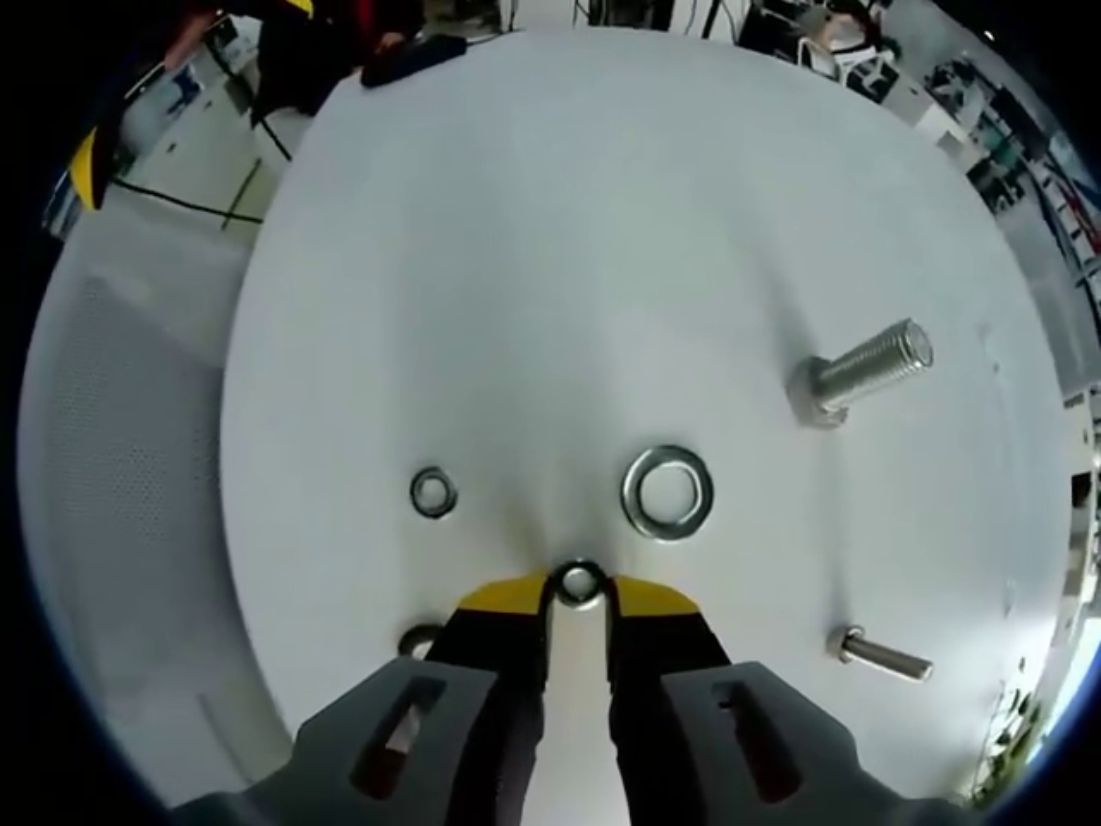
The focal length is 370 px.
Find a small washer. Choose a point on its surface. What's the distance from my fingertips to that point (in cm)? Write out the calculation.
Where the fingertips would meet: pixel (573, 587), depth ~ 12.5 cm
Small washer: pixel (651, 460), depth ~ 12.8 cm
Ahead = object depth - fingertip depth = 12.8 - 12.5 = 0.3 cm
Right of the fingertips ~ 2.8 cm
Down from the fingertips ~ -4.7 cm
Straight-line distance = sqrt(ahead**2 + right**2 + down**2) = sqrt(0.3**2 + 2.8**2 + (-4.7)**2) = 5.5 cm
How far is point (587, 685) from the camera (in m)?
0.11
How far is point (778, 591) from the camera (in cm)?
11.7
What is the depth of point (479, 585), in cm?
12.0
